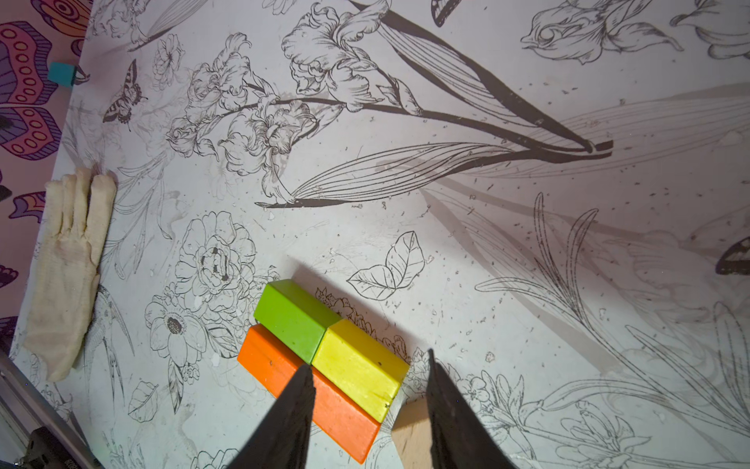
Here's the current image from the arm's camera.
I need the length of the green brick at (293, 315).
About 5.8 centimetres
